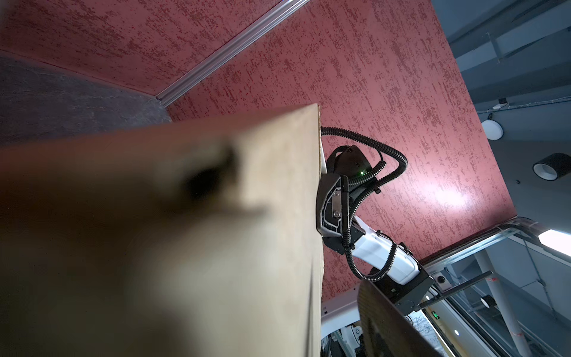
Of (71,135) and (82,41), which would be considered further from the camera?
(82,41)

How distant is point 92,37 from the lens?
1.328 feet

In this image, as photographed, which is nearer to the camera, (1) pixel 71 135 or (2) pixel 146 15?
(1) pixel 71 135

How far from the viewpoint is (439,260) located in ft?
2.488

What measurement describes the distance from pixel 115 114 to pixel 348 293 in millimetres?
702

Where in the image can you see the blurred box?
(185,247)

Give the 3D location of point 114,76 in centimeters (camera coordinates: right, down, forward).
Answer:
(-44.3, -24.9, 52.8)

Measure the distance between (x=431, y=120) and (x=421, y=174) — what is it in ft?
0.593

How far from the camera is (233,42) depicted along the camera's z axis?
683 millimetres

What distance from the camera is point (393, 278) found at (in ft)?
1.405

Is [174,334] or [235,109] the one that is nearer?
[174,334]

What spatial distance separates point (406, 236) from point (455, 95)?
0.501 metres

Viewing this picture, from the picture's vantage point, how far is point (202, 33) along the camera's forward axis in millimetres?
572

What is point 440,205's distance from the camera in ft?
2.475

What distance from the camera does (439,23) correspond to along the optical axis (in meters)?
0.662

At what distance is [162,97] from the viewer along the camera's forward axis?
2.373 ft

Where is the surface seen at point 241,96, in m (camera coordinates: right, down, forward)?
(-0.152, -0.276, 0.737)

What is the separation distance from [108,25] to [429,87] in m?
0.904
